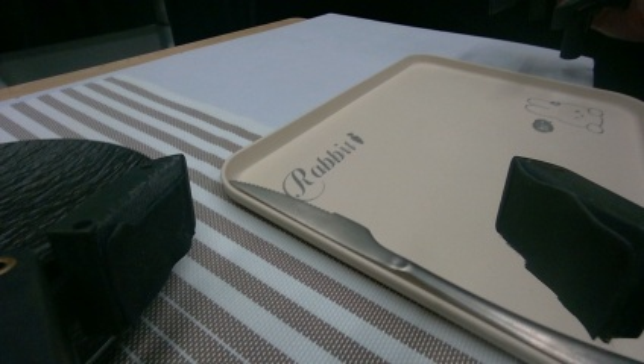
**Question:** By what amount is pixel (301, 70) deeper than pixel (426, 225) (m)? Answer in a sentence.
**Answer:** Depth-wise, pixel (301, 70) exceeds pixel (426, 225) by 0.234 m.

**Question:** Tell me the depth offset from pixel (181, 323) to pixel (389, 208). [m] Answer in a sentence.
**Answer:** How much farther pixel (389, 208) is than pixel (181, 323) from the camera: 0.069 m.

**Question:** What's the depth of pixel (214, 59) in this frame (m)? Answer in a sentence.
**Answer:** Relative to the camera, pixel (214, 59) sits at a depth of 0.463 m.

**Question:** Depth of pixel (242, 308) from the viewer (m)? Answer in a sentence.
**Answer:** The photo places pixel (242, 308) at a depth of 0.158 m.

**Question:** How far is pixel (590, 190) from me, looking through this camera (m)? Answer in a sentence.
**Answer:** The camera depth at pixel (590, 190) is 0.071 m.

